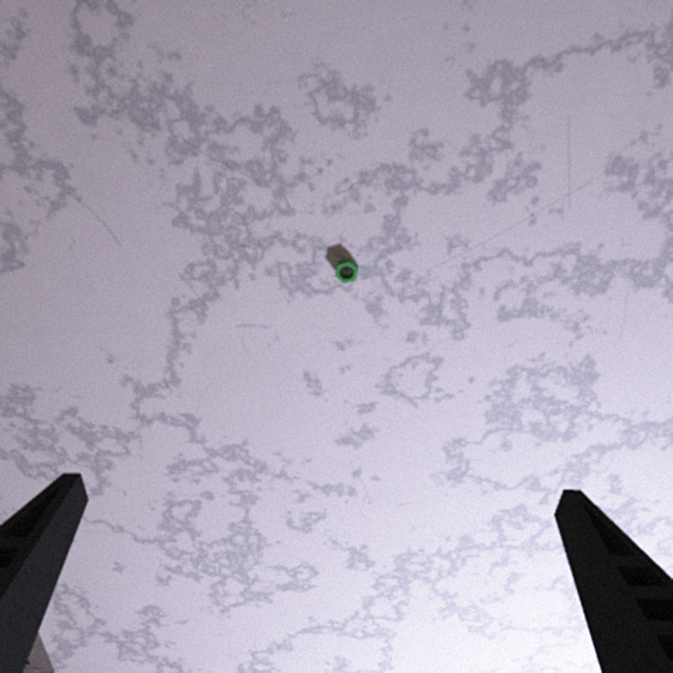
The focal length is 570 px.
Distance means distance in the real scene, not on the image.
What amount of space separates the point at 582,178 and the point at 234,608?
357 millimetres

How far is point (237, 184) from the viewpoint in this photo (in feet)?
0.800

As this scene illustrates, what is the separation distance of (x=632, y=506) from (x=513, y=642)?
15.5cm

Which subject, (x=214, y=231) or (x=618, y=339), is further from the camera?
(x=618, y=339)

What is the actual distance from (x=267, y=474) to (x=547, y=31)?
0.848ft

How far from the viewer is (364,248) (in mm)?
258

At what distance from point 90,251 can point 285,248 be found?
0.293ft

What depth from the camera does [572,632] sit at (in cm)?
41.6

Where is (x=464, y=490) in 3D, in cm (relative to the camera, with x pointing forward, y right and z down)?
(34.0, 7.6, 9.2)

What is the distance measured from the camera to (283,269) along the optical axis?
0.869 ft

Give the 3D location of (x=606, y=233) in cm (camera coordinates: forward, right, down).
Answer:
(25.2, 11.9, -4.5)

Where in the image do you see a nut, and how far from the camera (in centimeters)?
(346, 277), 26.3 centimeters

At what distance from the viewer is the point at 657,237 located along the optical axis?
9.94 inches

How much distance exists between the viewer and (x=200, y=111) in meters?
0.228

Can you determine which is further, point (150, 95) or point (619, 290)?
point (619, 290)

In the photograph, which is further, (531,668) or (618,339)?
(531,668)

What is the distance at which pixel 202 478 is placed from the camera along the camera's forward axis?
0.339 metres

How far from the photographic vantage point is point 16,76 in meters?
0.223
